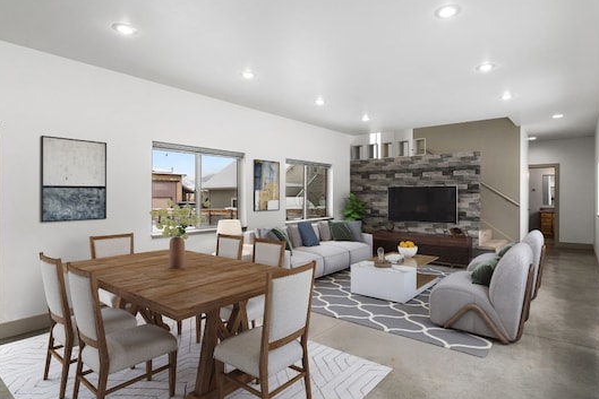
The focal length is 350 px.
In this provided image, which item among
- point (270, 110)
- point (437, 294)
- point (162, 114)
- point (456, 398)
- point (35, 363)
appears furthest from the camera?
point (270, 110)

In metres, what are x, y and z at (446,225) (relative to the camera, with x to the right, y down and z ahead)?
(2.89, 0.51, 6.76)

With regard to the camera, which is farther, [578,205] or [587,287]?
[578,205]

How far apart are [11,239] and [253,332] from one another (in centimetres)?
275

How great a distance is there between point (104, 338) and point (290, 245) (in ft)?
11.5

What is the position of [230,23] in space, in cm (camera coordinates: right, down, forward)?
(-55, -143, 290)

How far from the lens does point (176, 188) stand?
5028 mm

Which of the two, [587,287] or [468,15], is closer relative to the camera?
[468,15]

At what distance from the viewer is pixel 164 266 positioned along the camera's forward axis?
9.61 feet

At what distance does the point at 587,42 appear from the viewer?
3041 mm

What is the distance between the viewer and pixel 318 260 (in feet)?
17.6

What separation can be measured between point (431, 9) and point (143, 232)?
3839 mm

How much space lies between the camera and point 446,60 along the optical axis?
11.5ft

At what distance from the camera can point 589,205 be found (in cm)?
777

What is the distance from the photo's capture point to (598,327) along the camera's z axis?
3340 mm

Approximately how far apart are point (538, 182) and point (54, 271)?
37.0 ft

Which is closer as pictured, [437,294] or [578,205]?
[437,294]

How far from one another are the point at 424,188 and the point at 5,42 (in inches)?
253

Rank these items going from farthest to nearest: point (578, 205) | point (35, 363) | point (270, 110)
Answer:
point (578, 205), point (270, 110), point (35, 363)

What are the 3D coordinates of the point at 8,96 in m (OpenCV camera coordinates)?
(-2.67, -0.95, 3.44)

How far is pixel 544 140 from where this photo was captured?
27.6ft

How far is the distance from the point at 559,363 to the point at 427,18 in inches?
114

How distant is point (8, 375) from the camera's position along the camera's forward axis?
2.73m
